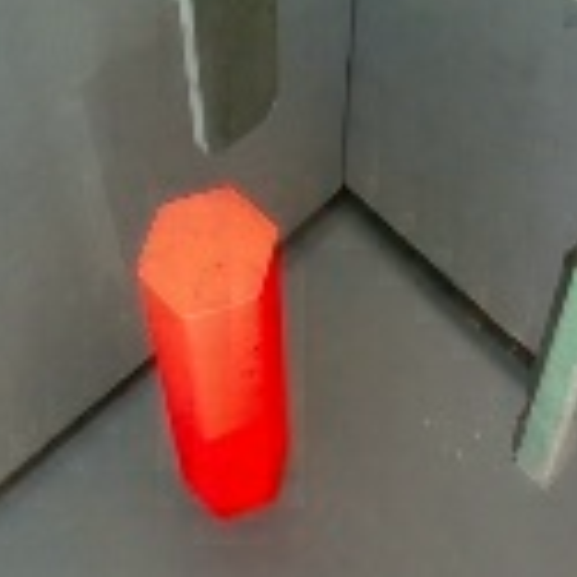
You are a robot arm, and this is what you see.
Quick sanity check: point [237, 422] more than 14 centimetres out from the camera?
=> yes
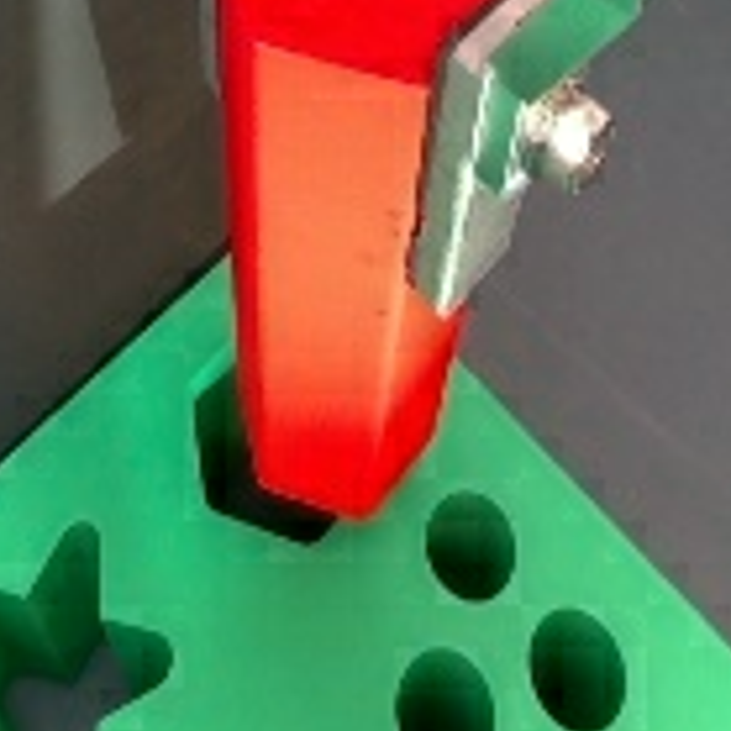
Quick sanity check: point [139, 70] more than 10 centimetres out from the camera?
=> yes
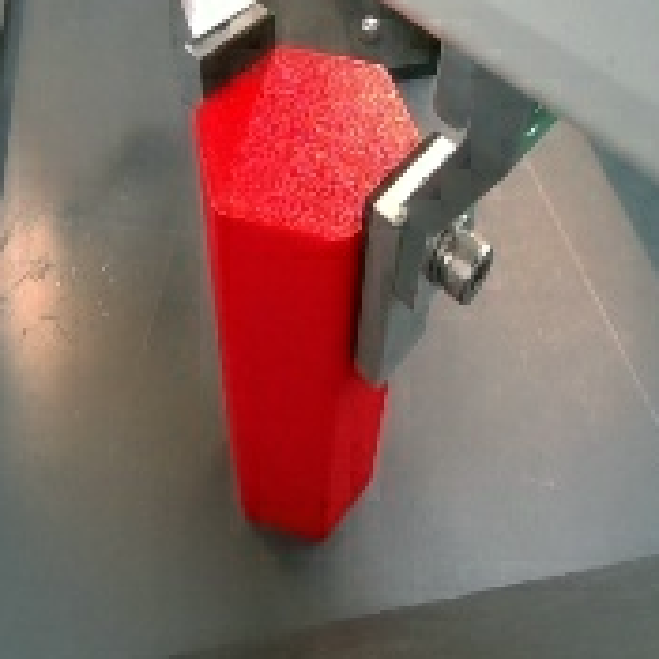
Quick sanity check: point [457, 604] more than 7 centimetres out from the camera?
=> yes
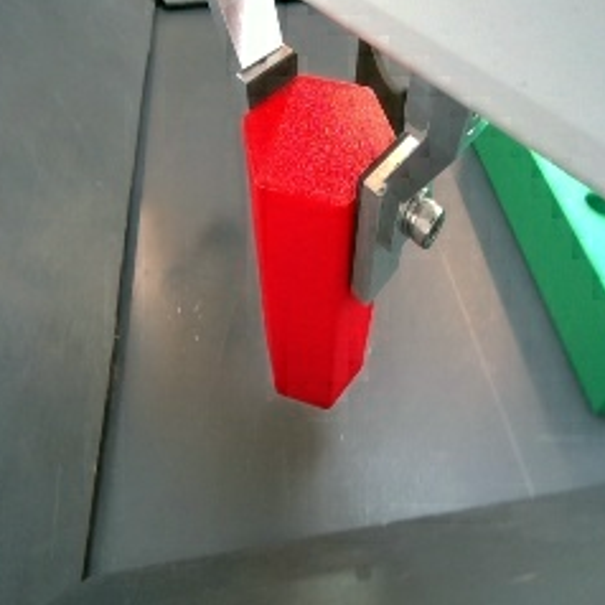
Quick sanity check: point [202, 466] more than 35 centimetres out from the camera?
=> no
